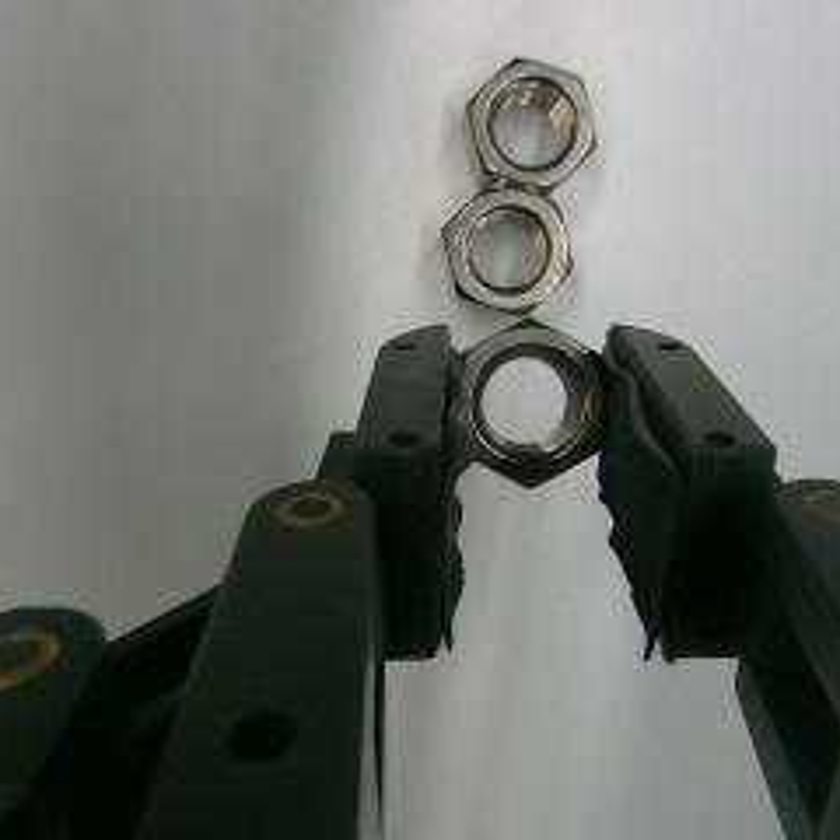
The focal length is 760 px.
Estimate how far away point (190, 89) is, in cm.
13.8
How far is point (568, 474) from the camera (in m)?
0.153
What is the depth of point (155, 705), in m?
0.067
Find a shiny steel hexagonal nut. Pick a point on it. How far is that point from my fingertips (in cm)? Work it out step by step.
Where the fingertips would meet: pixel (547, 433), depth ≈ 11.2 cm
Shiny steel hexagonal nut: pixel (537, 85), depth ≈ 13.2 cm
Forward = object depth - fingertip depth = 13.2 - 11.2 = 2.0 cm
Right of the fingertips ≈ 0.0 cm
Down from the fingertips ≈ -6.0 cm
Total distance = √(forward² + right² + down²) = √(2.0² + 0.0² + (-6.0)²) = 6.3 cm
